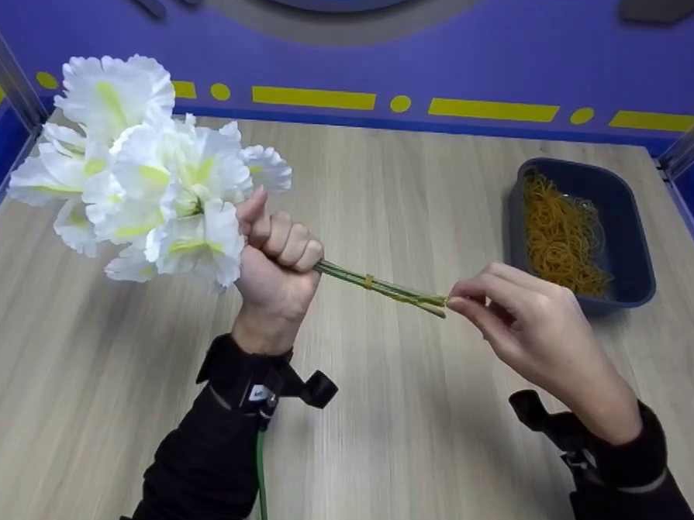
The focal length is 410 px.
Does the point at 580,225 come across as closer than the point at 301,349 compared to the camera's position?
No

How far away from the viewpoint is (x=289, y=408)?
50.3cm

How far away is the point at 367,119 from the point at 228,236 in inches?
20.83

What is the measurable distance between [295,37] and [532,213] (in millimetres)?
461

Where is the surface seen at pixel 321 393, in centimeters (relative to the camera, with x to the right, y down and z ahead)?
(-2.4, 12.2, 37.8)

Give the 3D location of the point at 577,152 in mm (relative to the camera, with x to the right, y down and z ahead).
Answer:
(411, -195, 800)

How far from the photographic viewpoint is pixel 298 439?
490 mm

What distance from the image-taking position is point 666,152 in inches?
32.72

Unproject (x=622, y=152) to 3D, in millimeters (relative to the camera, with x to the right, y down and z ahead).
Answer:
(488, -194, 805)

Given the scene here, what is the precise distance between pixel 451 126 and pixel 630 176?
312mm

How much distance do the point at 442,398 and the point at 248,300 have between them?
1.029 feet

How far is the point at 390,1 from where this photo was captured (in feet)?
1.928

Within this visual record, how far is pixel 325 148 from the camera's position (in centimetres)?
73.8

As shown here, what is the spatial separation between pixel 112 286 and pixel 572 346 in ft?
1.797

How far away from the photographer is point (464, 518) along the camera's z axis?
1.547ft

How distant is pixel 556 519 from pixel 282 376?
35.8cm

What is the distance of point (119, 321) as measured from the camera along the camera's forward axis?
52.6 centimetres

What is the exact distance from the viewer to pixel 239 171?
0.322 meters

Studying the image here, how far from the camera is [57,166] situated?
12.27 inches
